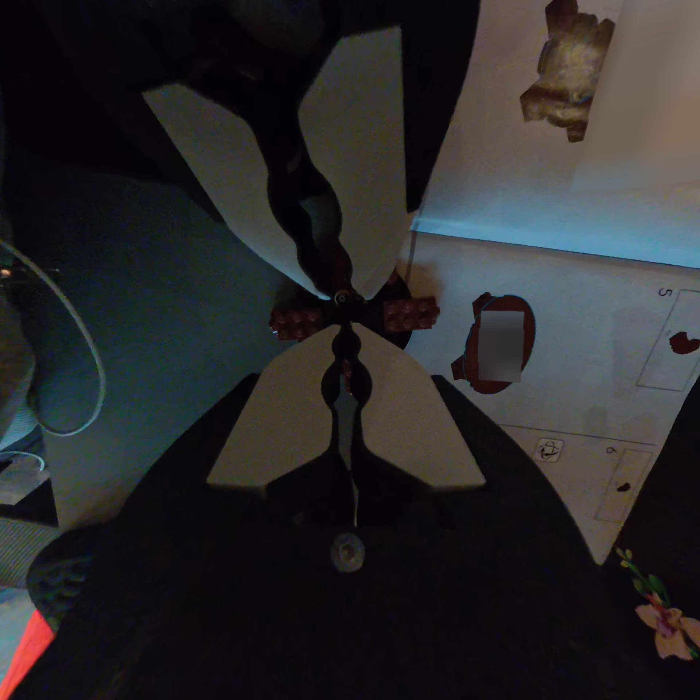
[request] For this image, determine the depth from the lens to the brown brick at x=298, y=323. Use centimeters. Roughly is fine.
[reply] About 15 centimeters.
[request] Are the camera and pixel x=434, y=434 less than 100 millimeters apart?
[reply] Yes
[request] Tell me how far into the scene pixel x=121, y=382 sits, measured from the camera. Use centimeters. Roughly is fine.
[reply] It's roughly 18 centimeters from the lens.
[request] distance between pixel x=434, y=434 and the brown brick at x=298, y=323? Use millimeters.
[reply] It comes to 98 millimeters.
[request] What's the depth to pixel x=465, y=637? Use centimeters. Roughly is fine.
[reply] I'd estimate 4 centimeters.
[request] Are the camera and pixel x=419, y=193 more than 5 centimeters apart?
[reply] Yes
